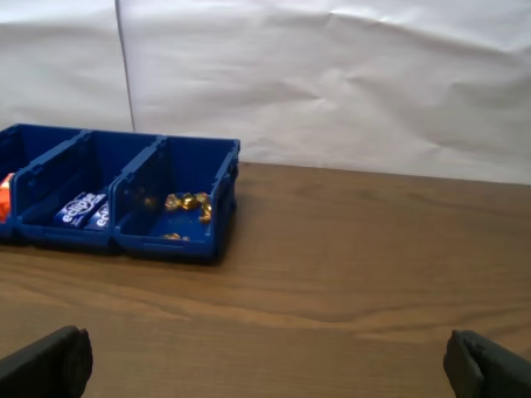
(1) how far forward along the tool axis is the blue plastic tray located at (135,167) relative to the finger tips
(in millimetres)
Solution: Still 291 mm.
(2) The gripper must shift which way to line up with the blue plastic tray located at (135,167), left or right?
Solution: Left, judging by the image.
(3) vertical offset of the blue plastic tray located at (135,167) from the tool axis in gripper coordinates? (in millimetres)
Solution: Move 70 mm down.
